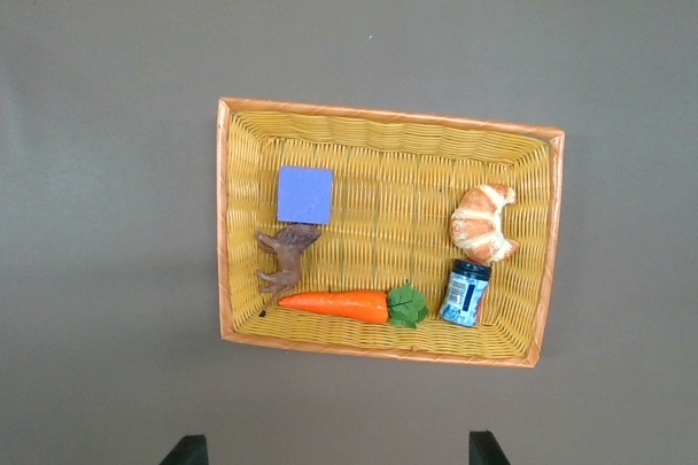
Q: How far sideways must you move the gripper to be aligned with the yellow basket at pixel 404,167?
(a) 59 mm to the left
(b) 59 mm to the right
A: (b) 59 mm to the right
Q: Up-down offset from the TCP line to the yellow basket at pixel 404,167, per the wrist camera?
(a) 152 mm down
(b) 152 mm up
A: (b) 152 mm up
Q: How far forward, along the gripper's axis, is the yellow basket at pixel 404,167 from the tips of the jaws?
(a) 816 mm
(b) 418 mm
(c) 3112 mm
(d) 1594 mm
A: (b) 418 mm
